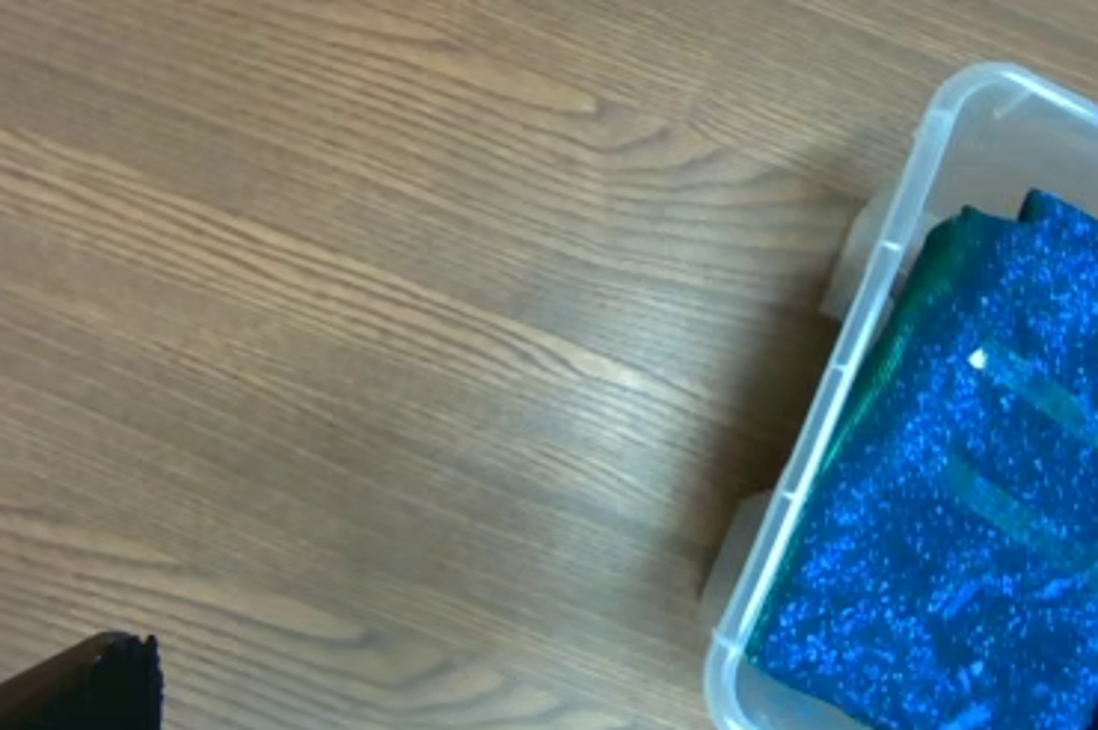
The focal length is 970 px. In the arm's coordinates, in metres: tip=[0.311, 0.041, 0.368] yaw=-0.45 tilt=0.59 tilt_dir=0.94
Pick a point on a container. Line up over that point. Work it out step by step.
Container: at (755, 609)
Where the gripper would land: (525, 514)
Gap right in the image ≈ 0.080 m
Gap up in the image ≈ -0.027 m
Image right, in the arm's axes = (cos(yaw), sin(yaw)) = (cos(-0.45), sin(-0.45)) = (0.900, -0.435)
Image up, in the arm's axes = (-sin(yaw), cos(yaw)) = (0.435, 0.900)
Move = gap right × image right + gap up × image up = 0.080 × (0.900, -0.435) + (-0.027) × (0.435, 0.900) = (0.060, -0.059) m
Goal = tip + move = (0.311, 0.041) + (0.060, -0.059) = (0.371, -0.018) m
Distance to move = √(0.060² + (-0.059)²) = 0.084 m
Lined up before moving (within 0.02 m)? 0.084 ≥ 0.02, so no
